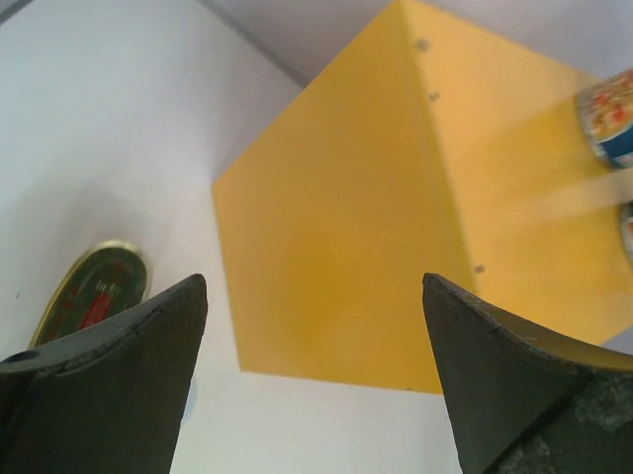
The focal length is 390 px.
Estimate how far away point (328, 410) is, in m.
0.527
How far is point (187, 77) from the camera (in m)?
0.528
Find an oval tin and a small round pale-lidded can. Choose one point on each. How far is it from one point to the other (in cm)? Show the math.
Oval tin: at (109, 280), depth ≈ 34.3 cm
Small round pale-lidded can: at (605, 104), depth ≈ 32.8 cm
Offset in the image plane ≈ 46.2 cm
Depth offset = 34.3 - 32.8 = 1.5 cm
Straight-line distance = √(offset in the image plane² + depth offset²) = √(46.2² + 1.5²) = 46.2 cm
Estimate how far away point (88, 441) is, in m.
0.074
